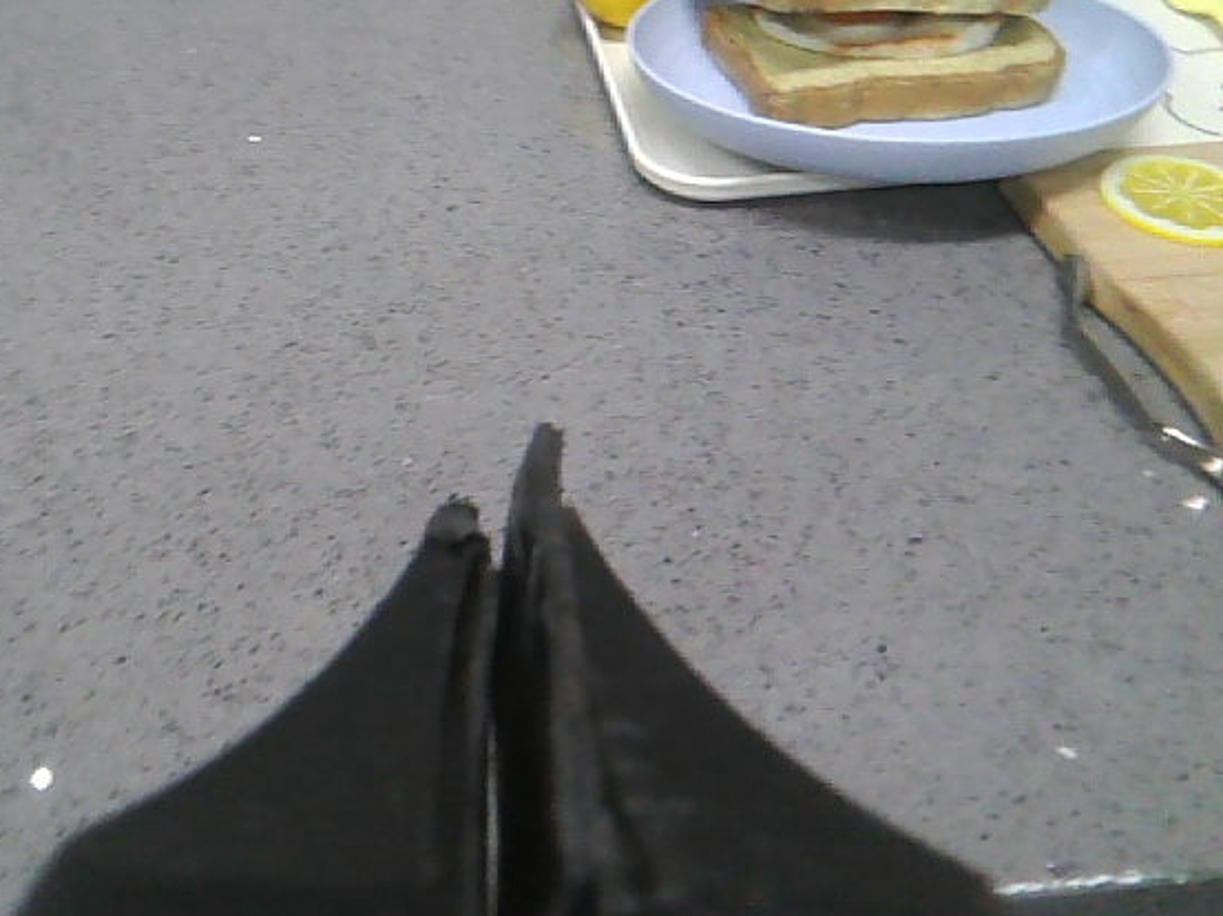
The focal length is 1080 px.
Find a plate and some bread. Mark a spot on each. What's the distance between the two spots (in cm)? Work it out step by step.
Plate: at (1113, 85), depth ≈ 46.5 cm
Bread: at (792, 85), depth ≈ 44.7 cm
Gap across the image ≈ 14.0 cm
Depth gap = 46.5 − 44.7 = 1.8 cm
Distance = √(gap across the image² + depth gap²) = √(14.0² + 1.8²) = 14.1 cm
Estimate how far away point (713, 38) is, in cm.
51.4
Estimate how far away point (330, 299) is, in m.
0.413
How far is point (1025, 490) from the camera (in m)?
0.330
